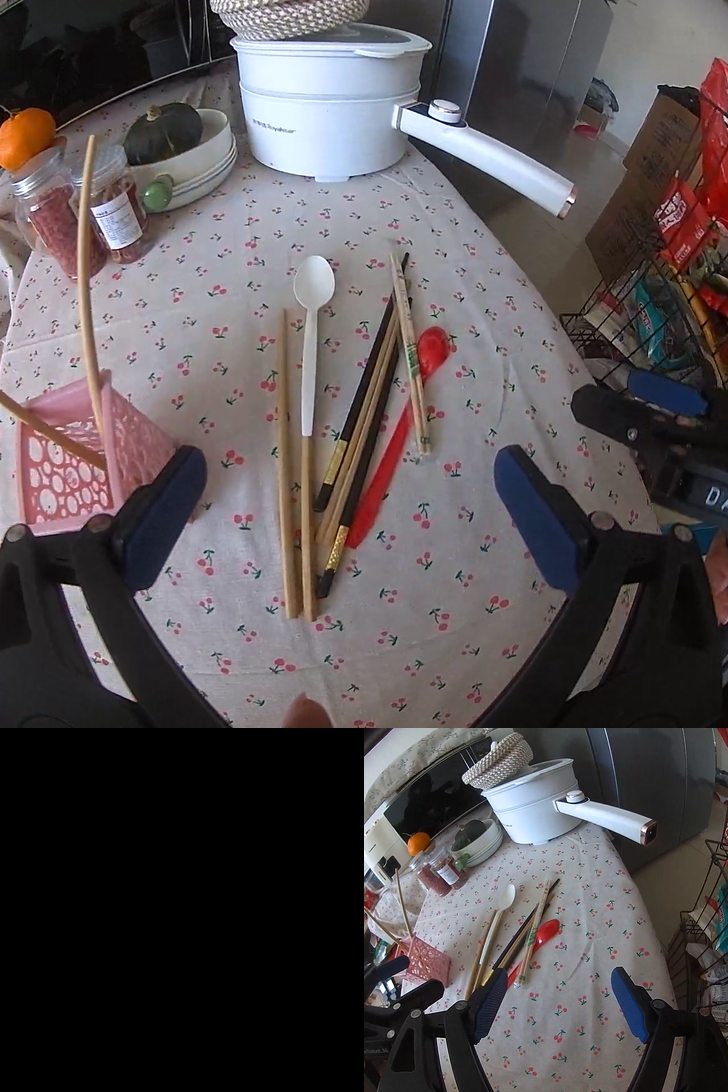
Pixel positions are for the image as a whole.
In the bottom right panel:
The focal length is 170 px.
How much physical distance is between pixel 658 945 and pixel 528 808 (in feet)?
1.138

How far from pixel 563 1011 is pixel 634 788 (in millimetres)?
547

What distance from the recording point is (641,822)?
7.42 inches

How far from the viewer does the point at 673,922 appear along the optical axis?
48.4 centimetres

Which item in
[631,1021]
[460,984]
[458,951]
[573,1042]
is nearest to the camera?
[631,1021]

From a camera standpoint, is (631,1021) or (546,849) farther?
(546,849)

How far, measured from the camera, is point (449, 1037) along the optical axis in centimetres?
4.9

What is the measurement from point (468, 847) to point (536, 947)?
0.326m

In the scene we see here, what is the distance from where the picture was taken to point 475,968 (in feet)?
0.884

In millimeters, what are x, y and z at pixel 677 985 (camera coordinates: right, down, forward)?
(292, 164, 276)

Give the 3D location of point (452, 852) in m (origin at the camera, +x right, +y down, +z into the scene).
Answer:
(-0.266, -0.167, 0.419)

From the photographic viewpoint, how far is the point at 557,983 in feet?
0.698

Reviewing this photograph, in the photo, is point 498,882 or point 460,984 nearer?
point 460,984

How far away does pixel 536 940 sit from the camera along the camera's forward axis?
0.844 feet

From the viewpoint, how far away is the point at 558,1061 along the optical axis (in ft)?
0.485

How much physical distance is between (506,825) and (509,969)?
33.0 cm

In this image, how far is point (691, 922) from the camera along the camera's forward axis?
269mm
